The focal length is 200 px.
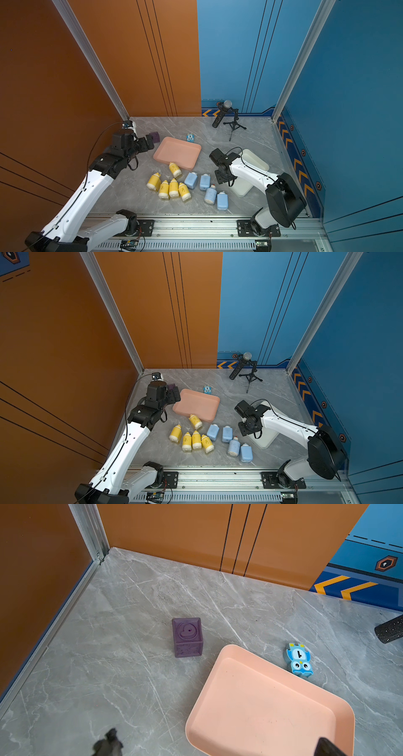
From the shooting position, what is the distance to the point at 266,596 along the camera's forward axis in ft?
1.703

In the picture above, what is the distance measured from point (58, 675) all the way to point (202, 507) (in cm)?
42.8

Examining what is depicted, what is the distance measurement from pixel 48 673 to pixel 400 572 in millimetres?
820

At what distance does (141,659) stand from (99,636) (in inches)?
3.94

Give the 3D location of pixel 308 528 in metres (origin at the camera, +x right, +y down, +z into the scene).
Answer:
(0.246, -0.217, 0.441)

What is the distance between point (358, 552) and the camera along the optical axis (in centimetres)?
45.8

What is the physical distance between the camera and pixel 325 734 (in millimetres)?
347

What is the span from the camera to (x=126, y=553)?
1.826 ft

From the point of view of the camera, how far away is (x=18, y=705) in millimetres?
348

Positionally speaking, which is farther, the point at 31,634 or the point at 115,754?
the point at 31,634

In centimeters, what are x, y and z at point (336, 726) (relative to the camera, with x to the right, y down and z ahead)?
(26.1, 17.5, 35.5)

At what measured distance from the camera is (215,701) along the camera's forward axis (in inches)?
14.48

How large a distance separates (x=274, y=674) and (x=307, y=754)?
14.1 centimetres

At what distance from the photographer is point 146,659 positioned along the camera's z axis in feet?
1.323

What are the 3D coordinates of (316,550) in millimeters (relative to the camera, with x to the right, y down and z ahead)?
(287, -185, 474)

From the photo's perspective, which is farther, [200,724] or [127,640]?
[127,640]

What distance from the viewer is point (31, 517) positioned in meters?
0.399

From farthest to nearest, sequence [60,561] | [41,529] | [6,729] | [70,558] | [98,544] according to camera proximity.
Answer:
1. [98,544]
2. [70,558]
3. [60,561]
4. [41,529]
5. [6,729]

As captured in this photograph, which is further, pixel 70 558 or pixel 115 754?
pixel 70 558

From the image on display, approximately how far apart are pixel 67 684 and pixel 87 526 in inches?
14.48

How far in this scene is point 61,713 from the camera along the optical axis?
13.56 inches

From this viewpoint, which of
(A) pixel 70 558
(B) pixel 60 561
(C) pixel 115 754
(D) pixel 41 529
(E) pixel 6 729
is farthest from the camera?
(A) pixel 70 558

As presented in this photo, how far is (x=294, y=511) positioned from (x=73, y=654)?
52.4 cm
